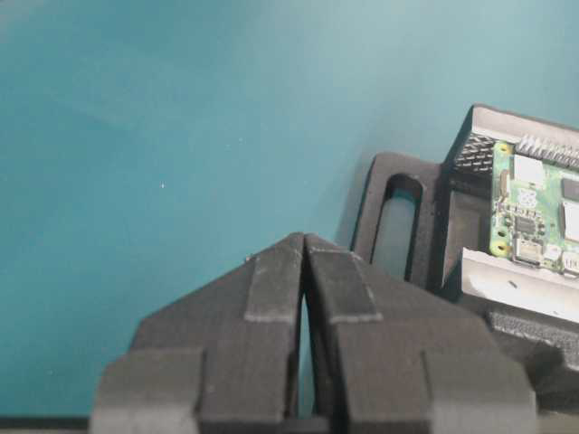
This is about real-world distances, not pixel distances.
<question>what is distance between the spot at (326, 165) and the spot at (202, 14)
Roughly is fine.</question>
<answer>~134 millimeters</answer>
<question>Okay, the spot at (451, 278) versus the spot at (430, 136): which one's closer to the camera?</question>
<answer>the spot at (451, 278)</answer>
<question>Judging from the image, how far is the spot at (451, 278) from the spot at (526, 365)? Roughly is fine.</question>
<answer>~38 millimeters</answer>
